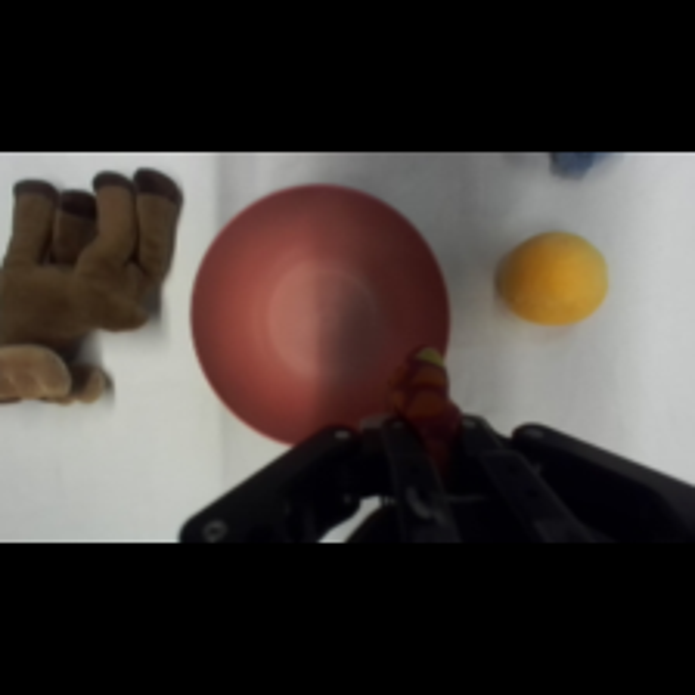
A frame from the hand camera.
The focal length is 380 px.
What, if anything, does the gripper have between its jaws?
A small red-orange object

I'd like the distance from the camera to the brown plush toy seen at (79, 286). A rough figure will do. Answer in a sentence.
Seen from the camera, the brown plush toy seen at (79, 286) lies at a depth of 0.27m.

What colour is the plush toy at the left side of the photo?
The plush toy is brown.

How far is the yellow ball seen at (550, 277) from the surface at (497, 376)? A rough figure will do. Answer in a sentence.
Measured in 3D, the distance from the yellow ball seen at (550, 277) to the surface at (497, 376) is 0.10m.

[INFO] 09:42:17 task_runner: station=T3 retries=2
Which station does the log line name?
T3

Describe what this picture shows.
A black gripper holds a small object near the edge of a round bowl on a white surface, with a brown plush toy on the left and a rounded yellow-orange object on the right.

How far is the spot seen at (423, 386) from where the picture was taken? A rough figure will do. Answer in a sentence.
Looking through the camera, the spot seen at (423, 386) is about 0.13m away.

